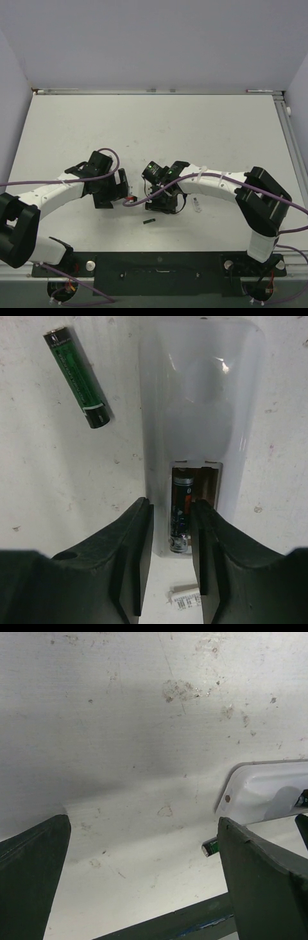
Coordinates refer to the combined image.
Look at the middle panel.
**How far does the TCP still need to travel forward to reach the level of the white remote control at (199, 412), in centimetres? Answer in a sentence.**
The axial distance from the jaws to the white remote control at (199, 412) is 0.9 cm.

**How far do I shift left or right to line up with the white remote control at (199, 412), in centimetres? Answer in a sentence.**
The arm's lateral step to align the jaws with the white remote control at (199, 412) is 1.2 cm right.

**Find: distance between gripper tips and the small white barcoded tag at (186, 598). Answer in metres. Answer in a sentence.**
The small white barcoded tag at (186, 598) is located 0.107 m from the end effector's fingertips.

